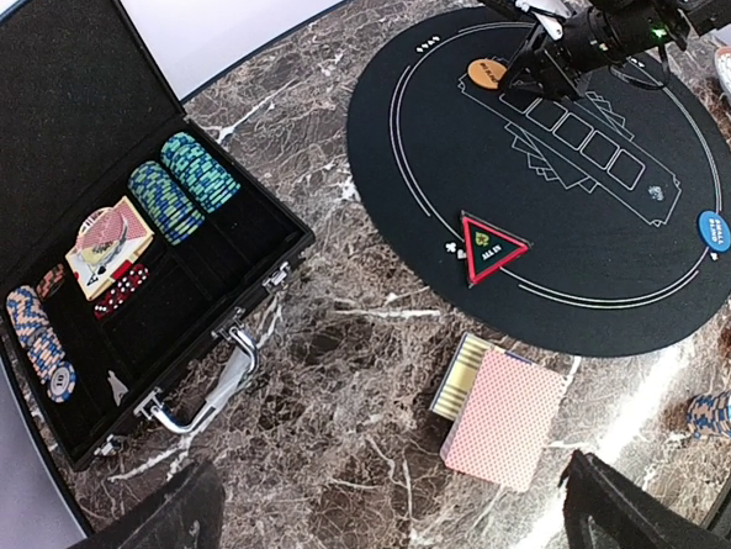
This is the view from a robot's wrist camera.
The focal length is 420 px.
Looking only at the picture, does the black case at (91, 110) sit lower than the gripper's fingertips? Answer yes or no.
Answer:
No.
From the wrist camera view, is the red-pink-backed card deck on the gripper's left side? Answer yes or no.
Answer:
No.
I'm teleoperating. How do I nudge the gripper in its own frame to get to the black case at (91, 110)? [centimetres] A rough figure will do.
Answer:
Left: 28 centimetres, then up: 9 centimetres, then forward: 29 centimetres.
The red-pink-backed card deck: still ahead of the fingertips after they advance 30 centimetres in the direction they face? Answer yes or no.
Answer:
No.
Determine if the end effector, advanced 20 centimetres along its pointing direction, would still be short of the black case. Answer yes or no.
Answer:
Yes.
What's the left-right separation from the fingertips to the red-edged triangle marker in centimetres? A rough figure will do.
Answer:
Right: 9 centimetres.
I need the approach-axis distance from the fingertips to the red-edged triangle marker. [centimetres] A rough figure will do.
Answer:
27 centimetres.
